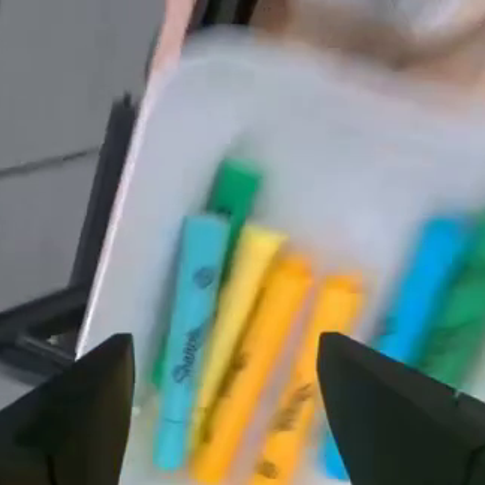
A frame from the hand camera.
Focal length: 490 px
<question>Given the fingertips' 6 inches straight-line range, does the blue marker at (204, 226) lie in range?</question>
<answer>Yes.</answer>
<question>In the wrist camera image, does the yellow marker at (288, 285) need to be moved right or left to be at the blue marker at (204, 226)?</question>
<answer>Left.</answer>
